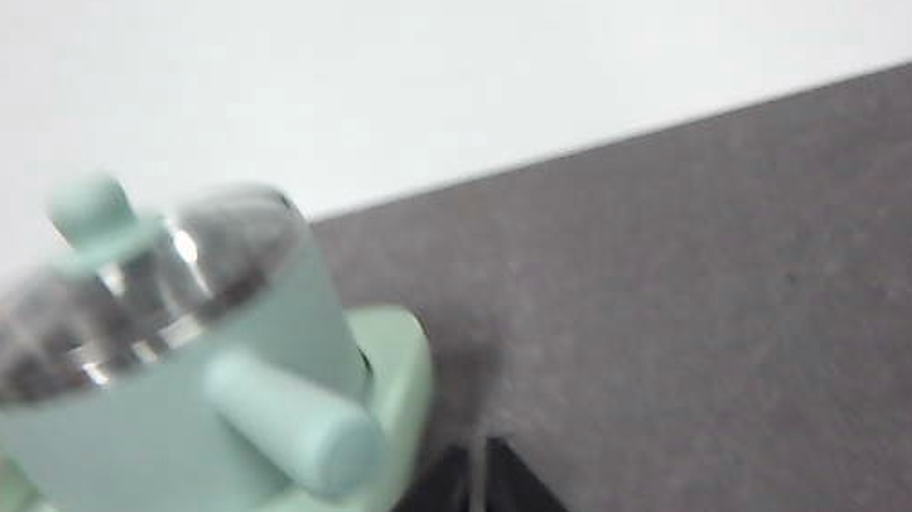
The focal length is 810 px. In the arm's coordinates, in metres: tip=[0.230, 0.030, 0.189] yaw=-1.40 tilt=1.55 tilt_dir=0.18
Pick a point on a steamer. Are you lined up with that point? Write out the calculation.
Steamer: pixel (169, 404)
Where the gripper would land if lowered vertically: below the image
Gap right in the image ≈ -0.138 m
Gap up in the image ≈ 0.163 m
Image right, in the arm's axes = (cos(yaw), sin(yaw)) = (cos(-1.40), sin(-1.40)) = (0.170, -0.985)
Image up, in the arm's axes = (-sin(yaw), cos(yaw)) = (0.985, 0.170)
Move = gap right × image right + gap up × image up = -0.138 × (0.170, -0.985) + 0.163 × (0.985, 0.170) = (0.137, 0.164) m
Goal = tip + move = (0.230, 0.030) + (0.137, 0.164) = (0.367, 0.194) m
Distance to move = √(0.137² + 0.164²) = 0.214 m
Lined up (within 0.02 m)? 0.214 ≥ 0.02, so no
